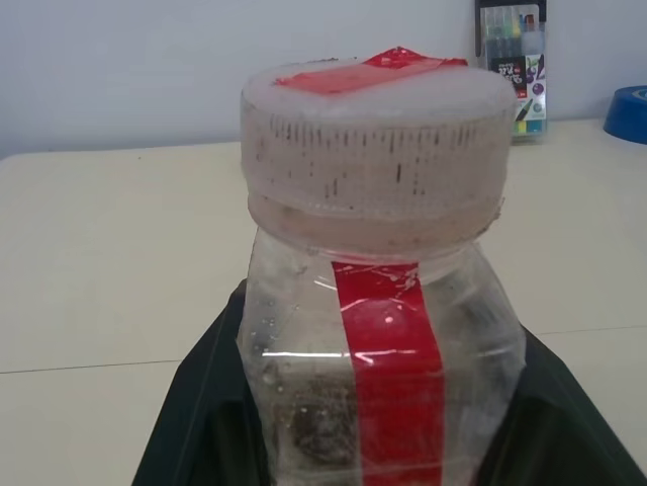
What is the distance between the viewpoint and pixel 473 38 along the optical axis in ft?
1.576

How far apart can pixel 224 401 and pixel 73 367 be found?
0.203 meters

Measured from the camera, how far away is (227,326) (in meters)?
0.070

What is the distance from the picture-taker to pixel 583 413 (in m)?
0.061

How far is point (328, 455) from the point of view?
62 millimetres

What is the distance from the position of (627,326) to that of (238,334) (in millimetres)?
242

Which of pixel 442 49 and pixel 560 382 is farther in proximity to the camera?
pixel 442 49

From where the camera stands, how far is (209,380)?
6.1 centimetres

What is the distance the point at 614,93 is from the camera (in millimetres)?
524

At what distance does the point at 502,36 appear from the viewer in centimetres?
45.0

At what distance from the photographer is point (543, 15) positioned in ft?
1.478

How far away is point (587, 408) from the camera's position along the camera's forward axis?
0.205 feet

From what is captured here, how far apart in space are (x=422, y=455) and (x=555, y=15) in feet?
1.911

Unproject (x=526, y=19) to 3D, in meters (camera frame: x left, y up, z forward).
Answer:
(-0.233, 0.262, 0.450)

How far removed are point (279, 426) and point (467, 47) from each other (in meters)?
0.536

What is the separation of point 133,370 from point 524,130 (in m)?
0.463

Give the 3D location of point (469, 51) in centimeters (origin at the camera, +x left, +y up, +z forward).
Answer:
(-18.1, 24.2, 48.6)

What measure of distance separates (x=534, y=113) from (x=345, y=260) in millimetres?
486

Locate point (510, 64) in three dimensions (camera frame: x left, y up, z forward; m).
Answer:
(-0.213, 0.209, 0.449)
